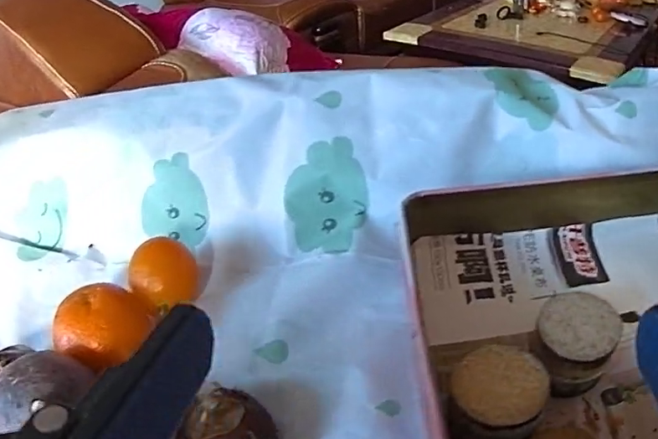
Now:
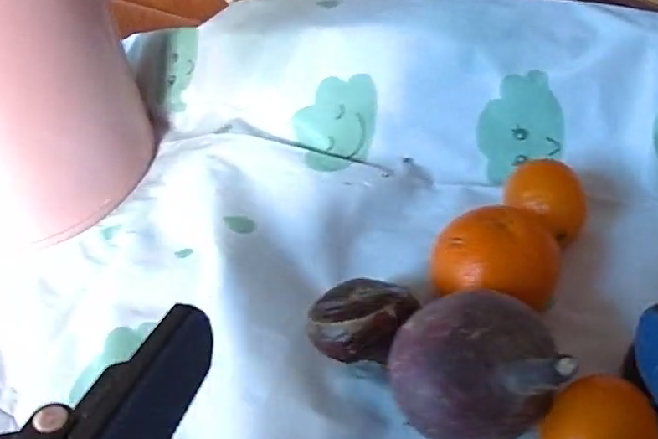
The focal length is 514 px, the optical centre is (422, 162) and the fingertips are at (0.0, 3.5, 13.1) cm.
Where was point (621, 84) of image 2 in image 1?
[257, 152]
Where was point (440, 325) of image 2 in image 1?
[2, 375]
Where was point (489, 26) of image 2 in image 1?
[148, 117]
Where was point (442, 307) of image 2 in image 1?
[10, 362]
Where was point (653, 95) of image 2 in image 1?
[286, 159]
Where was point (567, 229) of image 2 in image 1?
[168, 298]
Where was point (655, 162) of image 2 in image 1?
[289, 225]
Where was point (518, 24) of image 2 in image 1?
[171, 112]
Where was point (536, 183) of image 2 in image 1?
[143, 260]
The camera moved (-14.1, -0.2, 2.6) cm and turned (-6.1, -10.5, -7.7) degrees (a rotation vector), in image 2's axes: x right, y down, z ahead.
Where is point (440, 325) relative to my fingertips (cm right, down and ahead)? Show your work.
Same point in image 1: (2, 375)
Lens distortion: too large to triangulate
Depth ~ 13.6 cm
Right of the camera ~ 0.5 cm
Down from the camera ~ 4.5 cm
From the fingertips = (right, down, depth) - fingertips = (0.5, 4.5, 13.6) - (0.0, 3.5, 13.1) = (0.5, 1.0, 0.5) cm
Is that point where the fingertips would close? maybe
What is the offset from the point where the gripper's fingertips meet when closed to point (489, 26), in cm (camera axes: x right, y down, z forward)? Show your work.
Same point in image 1: (148, 117)
Lens distortion: too large to triangulate
Depth ~ 26.9 cm
Right of the camera ~ 3.6 cm
Down from the camera ~ -7.3 cm
From the fingertips = (right, down, depth) - fingertips = (3.6, -7.3, 26.9) - (0.0, 3.5, 13.1) = (3.6, -10.8, 13.8) cm
Is that point where the fingertips would close? no
